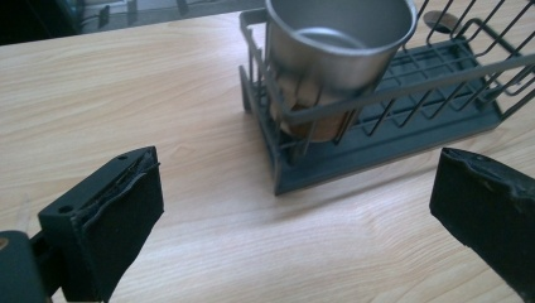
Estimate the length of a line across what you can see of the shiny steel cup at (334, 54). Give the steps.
Real span ≈ 6.2 cm
Opposite edges: (269, 54), (394, 54)
Span in pixels = 394 - 269 = 125 px
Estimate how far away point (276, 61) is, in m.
0.146
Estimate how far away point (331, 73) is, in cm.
13.3
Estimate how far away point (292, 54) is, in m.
0.134
